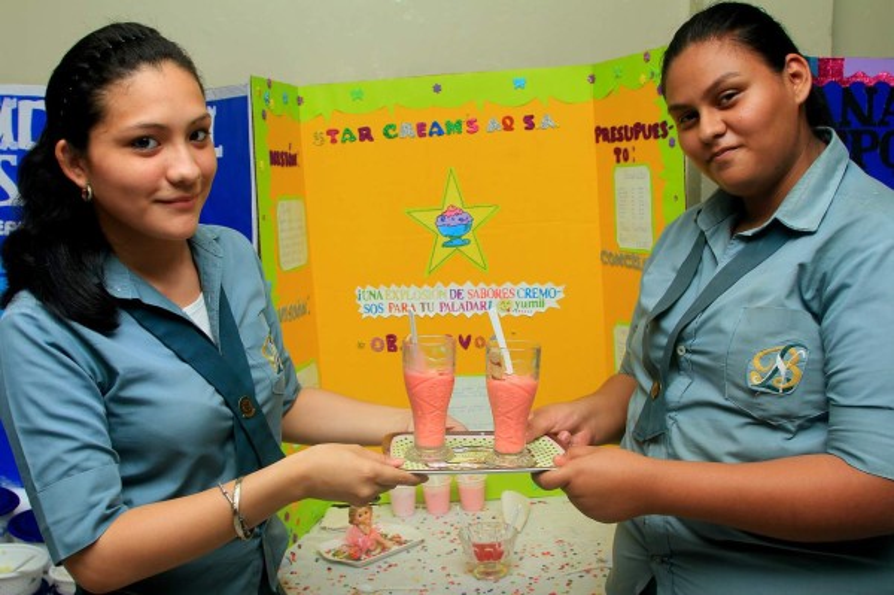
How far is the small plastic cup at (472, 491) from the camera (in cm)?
263.1
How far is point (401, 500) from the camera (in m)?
2.609
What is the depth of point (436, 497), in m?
2.609
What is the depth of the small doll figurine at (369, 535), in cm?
234.8
